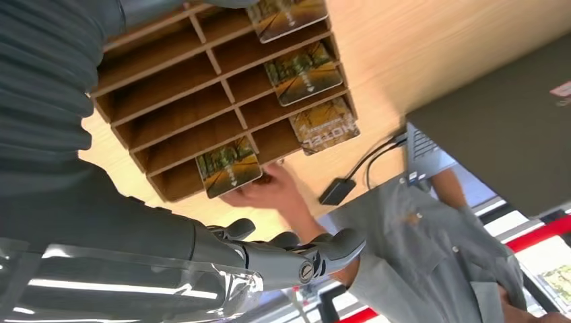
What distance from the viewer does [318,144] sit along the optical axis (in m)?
0.24

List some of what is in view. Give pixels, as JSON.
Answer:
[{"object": "card", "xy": [227, 166]}, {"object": "box", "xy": [203, 101]}]
